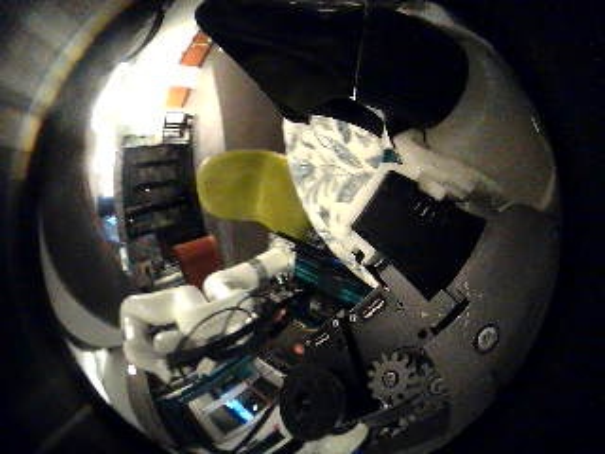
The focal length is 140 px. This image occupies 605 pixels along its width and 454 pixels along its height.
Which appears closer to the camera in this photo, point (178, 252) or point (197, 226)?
point (178, 252)

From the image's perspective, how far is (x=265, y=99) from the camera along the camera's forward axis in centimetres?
195.0

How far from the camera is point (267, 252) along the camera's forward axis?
0.569 m

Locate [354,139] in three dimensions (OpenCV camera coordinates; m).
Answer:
(0.126, -0.194, 0.291)

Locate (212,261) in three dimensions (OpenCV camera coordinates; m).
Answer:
(-1.816, 0.806, 2.675)

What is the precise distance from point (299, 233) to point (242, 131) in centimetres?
201.1

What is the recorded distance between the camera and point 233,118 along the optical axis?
6.046ft

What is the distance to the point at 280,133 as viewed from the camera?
7.404 feet

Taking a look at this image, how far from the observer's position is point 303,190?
405mm

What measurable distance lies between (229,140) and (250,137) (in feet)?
1.093

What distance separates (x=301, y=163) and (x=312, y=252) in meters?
0.310

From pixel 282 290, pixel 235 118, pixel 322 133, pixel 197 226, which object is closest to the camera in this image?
pixel 322 133

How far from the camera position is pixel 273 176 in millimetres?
934

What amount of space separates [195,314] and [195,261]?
9.176ft

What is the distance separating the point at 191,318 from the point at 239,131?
96.70 inches

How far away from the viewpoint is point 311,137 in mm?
354

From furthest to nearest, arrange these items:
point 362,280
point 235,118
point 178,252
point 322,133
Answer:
point 178,252 → point 235,118 → point 362,280 → point 322,133

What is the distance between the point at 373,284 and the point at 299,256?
29.6cm

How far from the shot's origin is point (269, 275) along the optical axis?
1.653ft

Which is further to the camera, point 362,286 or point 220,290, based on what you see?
point 362,286

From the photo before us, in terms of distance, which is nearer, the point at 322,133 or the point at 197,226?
the point at 322,133

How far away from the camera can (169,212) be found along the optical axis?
268.5 centimetres

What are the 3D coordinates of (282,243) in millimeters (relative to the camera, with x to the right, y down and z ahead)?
(-71, 81, 588)
